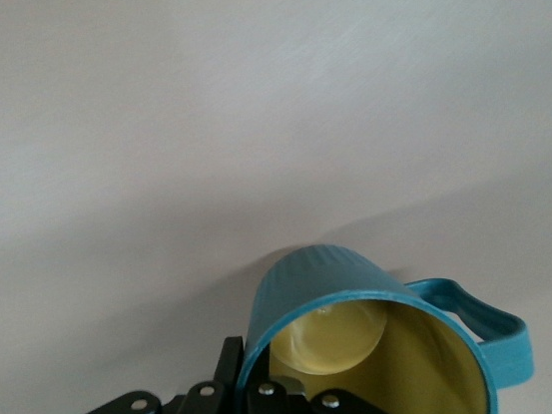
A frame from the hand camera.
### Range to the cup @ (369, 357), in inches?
7.8 inches

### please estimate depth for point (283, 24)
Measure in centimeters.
21.1 centimeters

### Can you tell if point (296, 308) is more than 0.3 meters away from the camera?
No

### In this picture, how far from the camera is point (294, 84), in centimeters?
21.7 centimeters

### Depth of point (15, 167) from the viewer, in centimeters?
22.3 centimeters

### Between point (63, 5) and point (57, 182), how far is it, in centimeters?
9.6 centimeters

